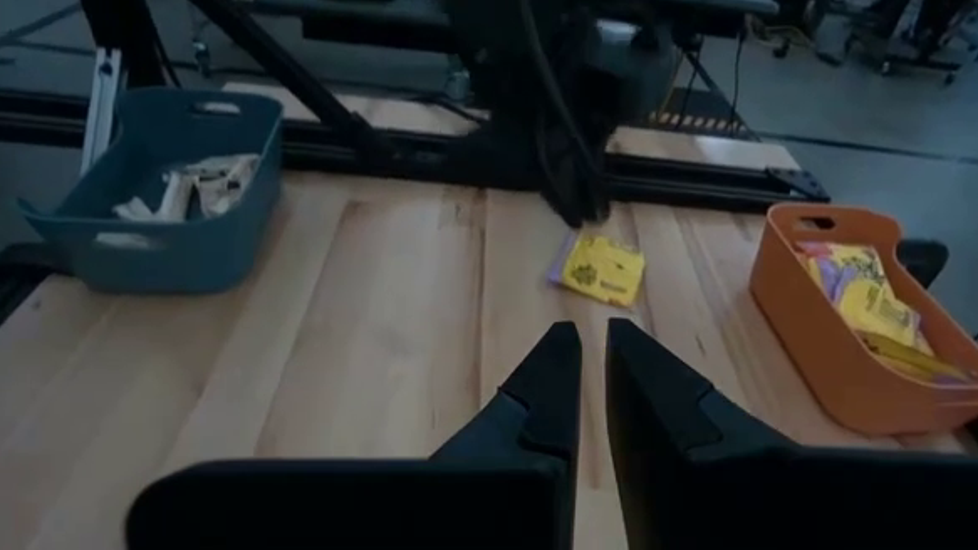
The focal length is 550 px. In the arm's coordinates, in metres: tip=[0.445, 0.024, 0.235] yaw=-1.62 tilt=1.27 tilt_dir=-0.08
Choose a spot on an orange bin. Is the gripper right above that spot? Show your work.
Orange bin: pixel (858, 336)
Going straight down, the gripper lands: below the image
Gap right in the image ≈ 0.238 m
Gap up in the image ≈ 0.184 m
Image right, in the arm's axes = (cos(yaw), sin(yaw)) = (cos(-1.62), sin(-1.62)) = (-0.049, -0.999)
Image up, in the arm's axes = (-sin(yaw), cos(yaw)) = (0.999, -0.049)
Move = gap right * image right + gap up * image up = 0.238 * (-0.049, -0.999) + 0.184 * (0.999, -0.049) = (0.172, -0.247) m
Target = tip + move = (0.445, 0.024) + (0.172, -0.247) = (0.617, -0.223) m
Distance to move = sqrt(0.172^2 + (-0.247)^2) = 0.301 m
Lined up (within 0.02 m)? 0.301 >= 0.02, so no
